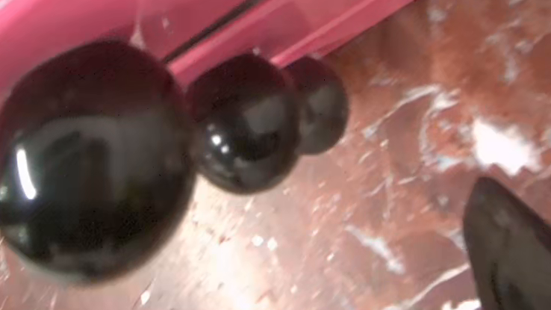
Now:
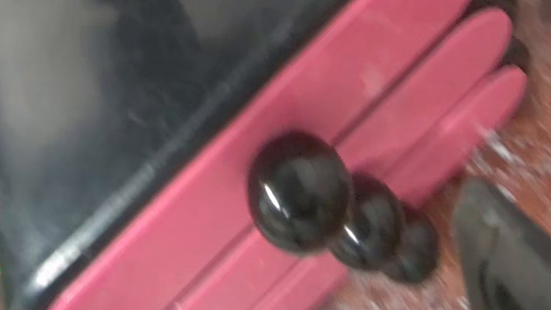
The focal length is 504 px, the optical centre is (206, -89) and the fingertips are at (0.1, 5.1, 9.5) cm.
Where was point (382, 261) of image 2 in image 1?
[272, 177]
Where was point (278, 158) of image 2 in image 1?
[51, 111]
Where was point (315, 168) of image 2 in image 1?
[129, 130]
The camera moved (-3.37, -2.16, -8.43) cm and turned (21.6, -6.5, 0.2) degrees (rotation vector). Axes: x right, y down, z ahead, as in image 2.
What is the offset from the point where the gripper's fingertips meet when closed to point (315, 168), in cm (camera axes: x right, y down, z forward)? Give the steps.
In image 1: (129, 130)
Lens distortion: small
With the camera's turn undone = (129, 130) rotated by (-21.6, 6.5, -0.2) degrees = (175, 411)
Parallax in y = 411 - 168 = 243 px
Pixels from centre = 411 - (-89) = 500 px
Depth = (focal length · move down - pixels from centre · move ahead) / parallax = (504 · (-2.16) - 500 · (-8.43)) / 243 = (-1088.64 - (-4215)) / 243 = 3126.36 / 243 = 12.9 cm
Right of the camera ≈ 2.8 cm
Down from the camera ≈ 6.1 cm
From the fingertips = (right, down, depth) - fingertips = (2.8, 6.1, 12.9) - (0.1, 5.1, 9.5) = (2.7, 1.0, 3.4) cm
Between the fingers? no
